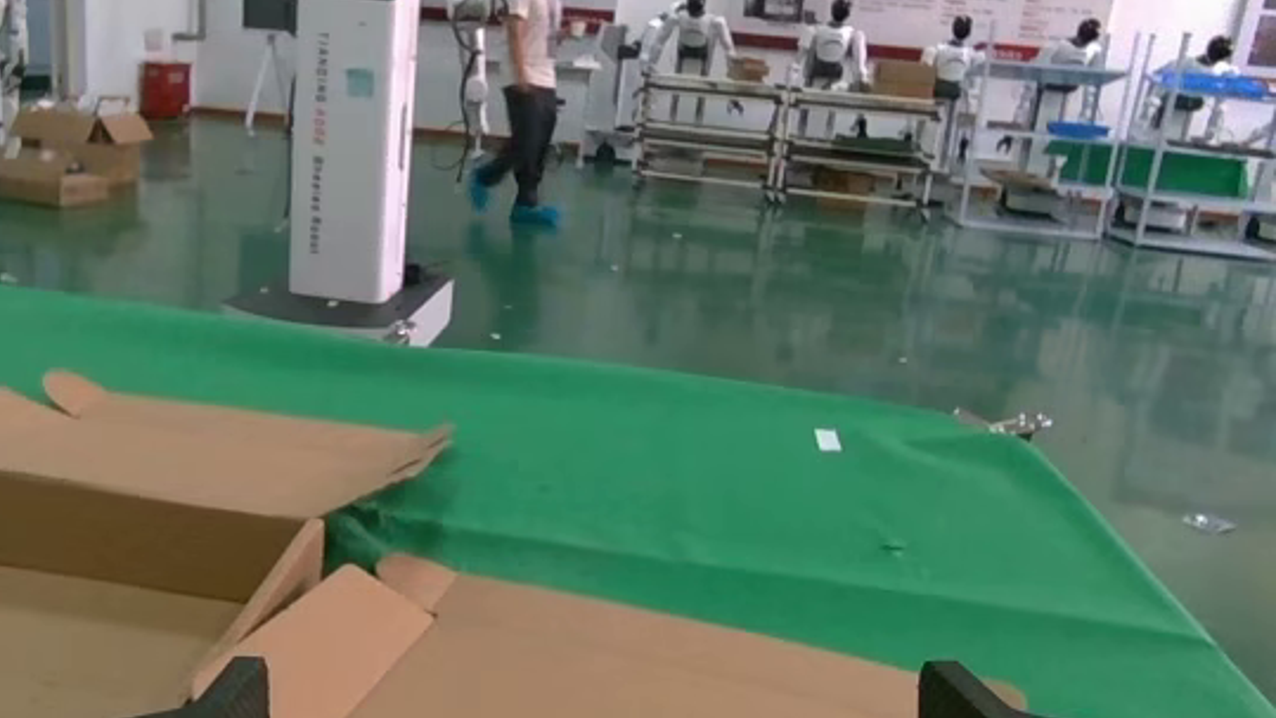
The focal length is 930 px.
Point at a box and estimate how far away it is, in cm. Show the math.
Location: (900, 79)
Endpoints: (874, 75), (933, 82)
Size in the image = √((933 − 874)² + (82 − 75)²) = 59 px
Actual size ≈ 37.6 cm
Depth = focal length × actual size ÷ size in the image = 930 × 37.6 ÷ 59 = 592.7 cm
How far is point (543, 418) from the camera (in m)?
0.712
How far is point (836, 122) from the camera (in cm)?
608.5
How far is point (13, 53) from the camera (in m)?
4.922
